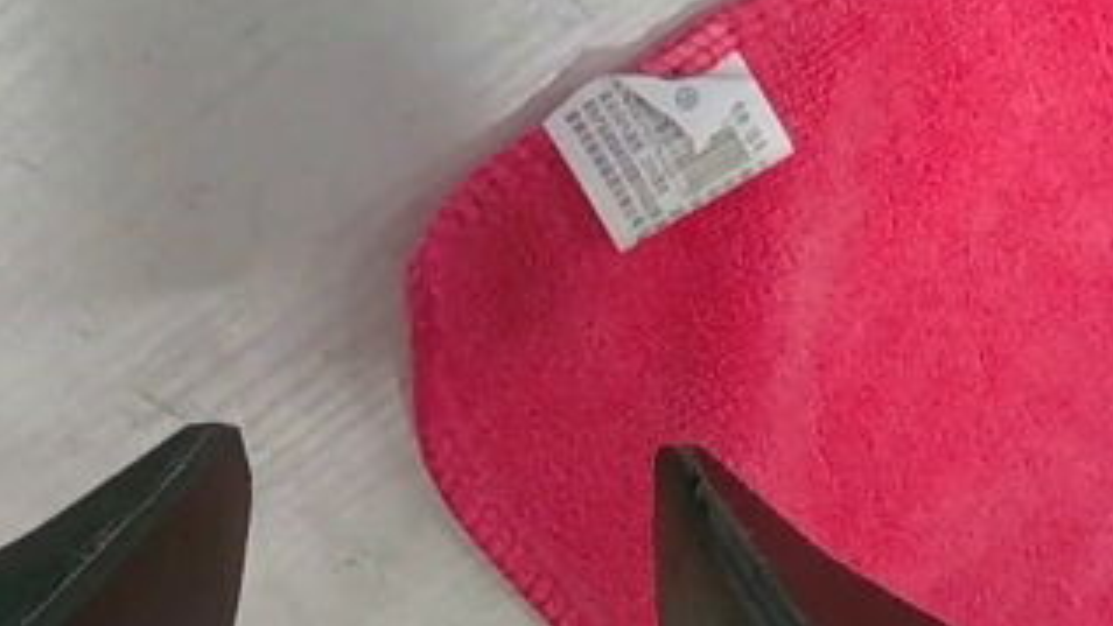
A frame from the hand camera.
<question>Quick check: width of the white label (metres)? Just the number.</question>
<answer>0.024</answer>
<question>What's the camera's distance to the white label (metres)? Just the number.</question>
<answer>0.169</answer>
